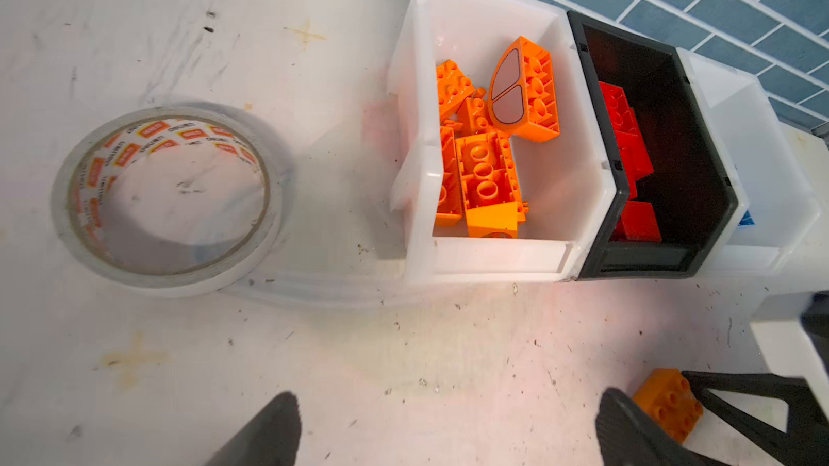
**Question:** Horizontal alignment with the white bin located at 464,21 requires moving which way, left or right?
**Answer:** Right.

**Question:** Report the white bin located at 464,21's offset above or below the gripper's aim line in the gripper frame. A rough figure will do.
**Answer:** 8 centimeters up.

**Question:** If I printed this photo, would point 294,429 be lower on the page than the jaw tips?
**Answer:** Yes.

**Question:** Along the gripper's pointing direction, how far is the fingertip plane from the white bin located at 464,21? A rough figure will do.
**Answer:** ~22 centimeters.

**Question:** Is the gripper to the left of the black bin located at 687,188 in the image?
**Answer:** Yes.

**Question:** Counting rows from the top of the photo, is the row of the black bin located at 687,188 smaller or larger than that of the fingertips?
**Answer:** Smaller.

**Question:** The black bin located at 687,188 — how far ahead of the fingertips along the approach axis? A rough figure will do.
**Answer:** ~19 centimeters.

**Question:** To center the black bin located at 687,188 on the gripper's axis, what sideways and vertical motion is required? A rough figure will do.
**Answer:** 19 centimeters right and 3 centimeters down.

